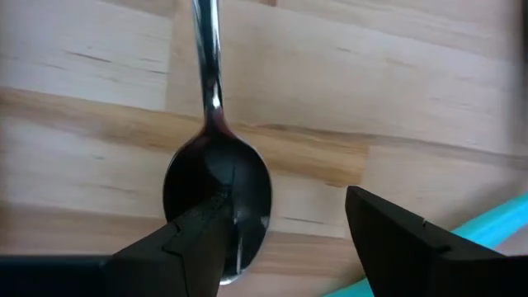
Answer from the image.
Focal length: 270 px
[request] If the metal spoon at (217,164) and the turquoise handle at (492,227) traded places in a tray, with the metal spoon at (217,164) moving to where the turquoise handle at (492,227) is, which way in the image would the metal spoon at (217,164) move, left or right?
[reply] right
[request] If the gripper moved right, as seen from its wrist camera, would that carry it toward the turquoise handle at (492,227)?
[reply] yes
